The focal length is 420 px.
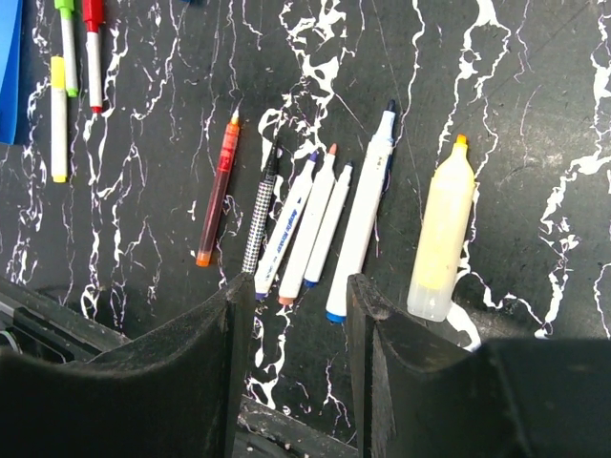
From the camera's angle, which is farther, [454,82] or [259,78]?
[259,78]

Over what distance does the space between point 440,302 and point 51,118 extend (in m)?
0.430

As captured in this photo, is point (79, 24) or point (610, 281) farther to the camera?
point (79, 24)

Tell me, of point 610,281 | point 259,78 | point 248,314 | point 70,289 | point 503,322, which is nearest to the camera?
point 248,314

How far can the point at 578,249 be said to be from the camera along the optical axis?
0.201 m

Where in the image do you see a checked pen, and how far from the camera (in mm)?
[260, 211], 292 mm

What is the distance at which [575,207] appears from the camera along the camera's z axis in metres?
0.201

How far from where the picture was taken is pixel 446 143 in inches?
9.16

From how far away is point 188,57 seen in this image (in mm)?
334

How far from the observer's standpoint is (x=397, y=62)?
0.807 feet

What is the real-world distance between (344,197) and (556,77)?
13.1 centimetres

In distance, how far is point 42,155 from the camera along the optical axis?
45.0 cm

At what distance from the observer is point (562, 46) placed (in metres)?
0.202

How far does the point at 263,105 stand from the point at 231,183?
0.205ft

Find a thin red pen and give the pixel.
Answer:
(217, 191)

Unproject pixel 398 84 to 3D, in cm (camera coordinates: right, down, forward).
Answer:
(5.6, -8.7, 24.6)

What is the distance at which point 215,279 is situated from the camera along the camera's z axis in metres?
0.329

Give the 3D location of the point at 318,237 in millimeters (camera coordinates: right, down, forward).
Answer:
(9, 5, 271)

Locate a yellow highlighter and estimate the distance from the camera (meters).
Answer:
[442,230], 0.222 meters

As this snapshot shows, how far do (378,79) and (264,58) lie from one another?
9.0 centimetres
